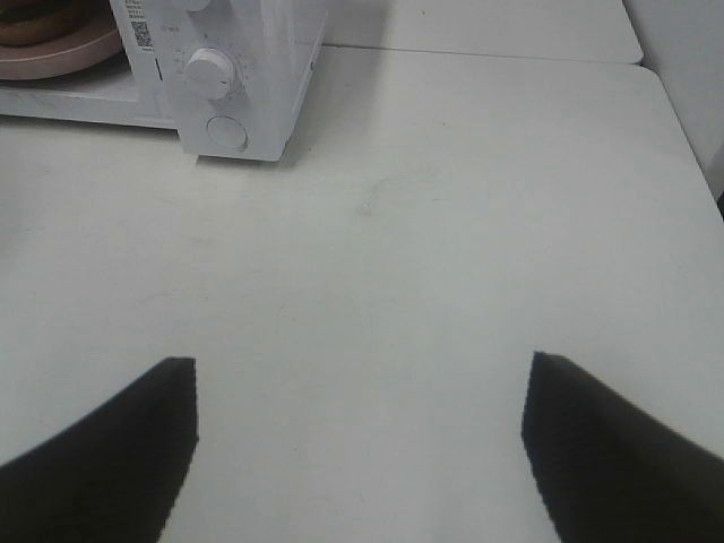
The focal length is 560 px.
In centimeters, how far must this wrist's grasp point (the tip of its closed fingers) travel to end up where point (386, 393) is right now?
27.6

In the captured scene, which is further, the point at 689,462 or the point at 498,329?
the point at 498,329

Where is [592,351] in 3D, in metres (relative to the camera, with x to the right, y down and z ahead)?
(0.167, 0.074, 0.412)

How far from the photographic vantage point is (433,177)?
21.36 inches

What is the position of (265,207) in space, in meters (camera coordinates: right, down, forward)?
(-0.088, -0.038, 0.512)

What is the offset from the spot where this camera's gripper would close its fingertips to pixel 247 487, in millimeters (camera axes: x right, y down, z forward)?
(-70, 113, 226)

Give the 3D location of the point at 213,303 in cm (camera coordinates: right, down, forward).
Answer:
(-11.6, 4.2, 43.9)

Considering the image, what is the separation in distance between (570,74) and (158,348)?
54.4cm

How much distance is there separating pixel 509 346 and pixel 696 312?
0.497 ft

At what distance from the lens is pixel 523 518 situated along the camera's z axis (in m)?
0.335

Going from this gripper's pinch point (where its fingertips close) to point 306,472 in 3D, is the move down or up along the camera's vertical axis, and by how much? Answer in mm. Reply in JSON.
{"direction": "down", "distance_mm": 107}

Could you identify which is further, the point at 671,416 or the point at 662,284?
the point at 662,284

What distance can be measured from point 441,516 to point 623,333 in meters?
0.197

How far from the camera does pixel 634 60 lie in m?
0.687

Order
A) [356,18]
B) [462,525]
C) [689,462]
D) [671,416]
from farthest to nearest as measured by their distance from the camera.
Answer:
[356,18]
[671,416]
[462,525]
[689,462]

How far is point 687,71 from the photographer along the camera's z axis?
59.9cm

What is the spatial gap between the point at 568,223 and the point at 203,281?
0.317m

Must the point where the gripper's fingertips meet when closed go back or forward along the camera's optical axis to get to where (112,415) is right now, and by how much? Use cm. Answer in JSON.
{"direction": "back", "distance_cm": 3.0}

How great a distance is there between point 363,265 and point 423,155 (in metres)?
0.158

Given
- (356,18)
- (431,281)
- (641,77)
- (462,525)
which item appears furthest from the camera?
(356,18)

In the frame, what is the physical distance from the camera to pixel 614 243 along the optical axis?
1.590ft

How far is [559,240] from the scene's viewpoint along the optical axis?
1.598 feet

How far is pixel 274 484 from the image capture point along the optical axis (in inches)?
13.67

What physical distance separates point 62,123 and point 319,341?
38.2 centimetres

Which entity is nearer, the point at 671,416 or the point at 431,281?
the point at 671,416

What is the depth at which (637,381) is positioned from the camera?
0.396m

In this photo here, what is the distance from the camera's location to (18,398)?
38.5cm
